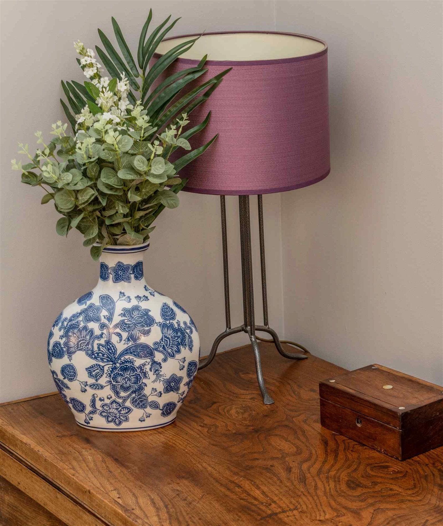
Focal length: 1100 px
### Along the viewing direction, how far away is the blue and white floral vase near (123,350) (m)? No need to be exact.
1.60 meters.

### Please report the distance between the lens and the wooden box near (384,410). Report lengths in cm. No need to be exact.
156 centimeters.

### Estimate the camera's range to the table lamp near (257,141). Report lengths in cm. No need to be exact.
162 centimeters.

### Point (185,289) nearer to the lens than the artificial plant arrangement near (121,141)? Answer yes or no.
No.

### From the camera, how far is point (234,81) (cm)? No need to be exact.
160 centimeters.

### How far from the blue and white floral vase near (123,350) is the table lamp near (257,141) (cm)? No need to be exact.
36 centimeters.

